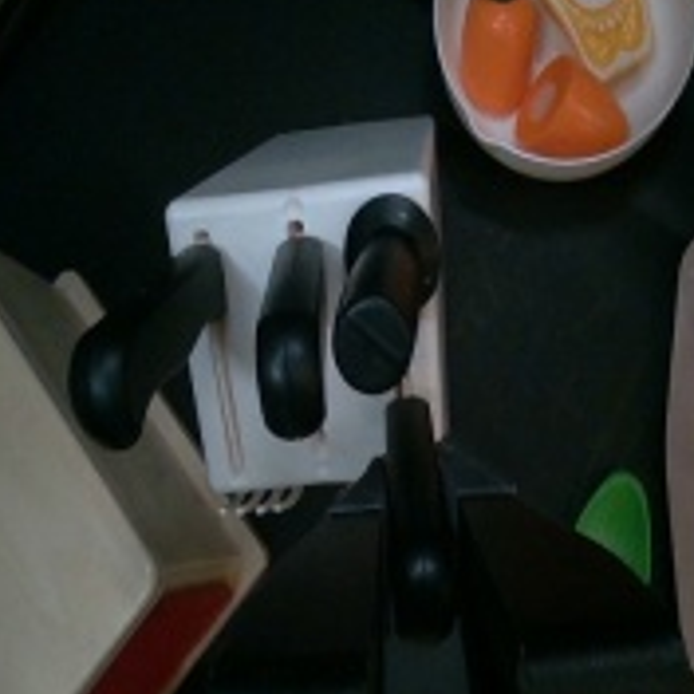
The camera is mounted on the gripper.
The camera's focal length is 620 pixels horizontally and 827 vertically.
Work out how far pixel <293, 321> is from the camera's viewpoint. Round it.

4 inches

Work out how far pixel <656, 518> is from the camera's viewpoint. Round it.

10 inches

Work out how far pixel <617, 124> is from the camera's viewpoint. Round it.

11 inches

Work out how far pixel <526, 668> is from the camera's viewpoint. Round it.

3 inches

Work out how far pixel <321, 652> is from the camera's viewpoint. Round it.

3 inches

